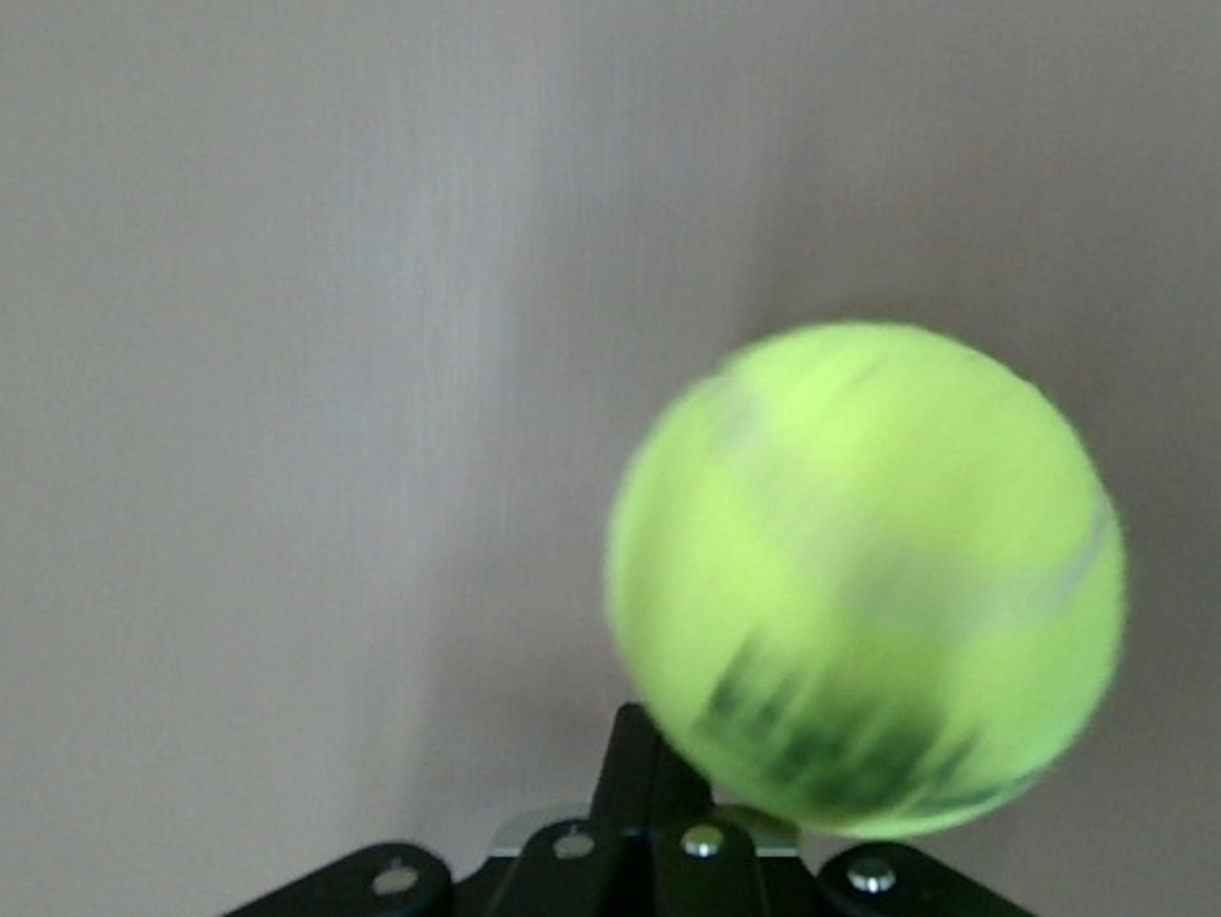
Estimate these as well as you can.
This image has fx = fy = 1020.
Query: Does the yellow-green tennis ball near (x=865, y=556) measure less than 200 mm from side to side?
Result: yes
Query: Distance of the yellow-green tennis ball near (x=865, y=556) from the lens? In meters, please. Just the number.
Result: 0.128
